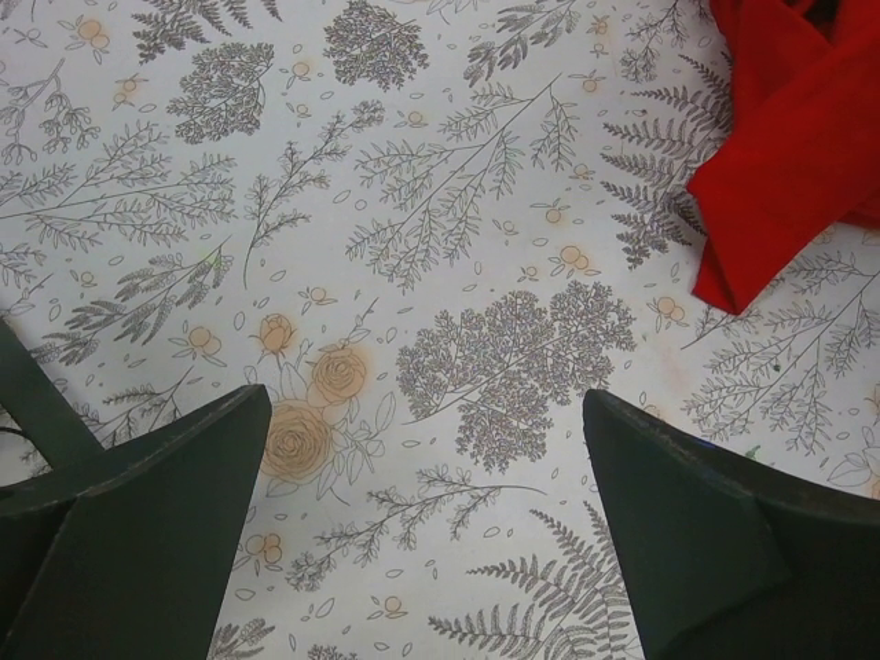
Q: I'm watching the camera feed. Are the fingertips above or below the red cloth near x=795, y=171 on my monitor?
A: In the picture, the fingertips are below the red cloth near x=795, y=171.
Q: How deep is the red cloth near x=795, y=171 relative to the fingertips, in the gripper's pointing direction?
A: Approx. 5.9 in.
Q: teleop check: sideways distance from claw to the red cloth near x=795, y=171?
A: About 7.1 in right, I think.
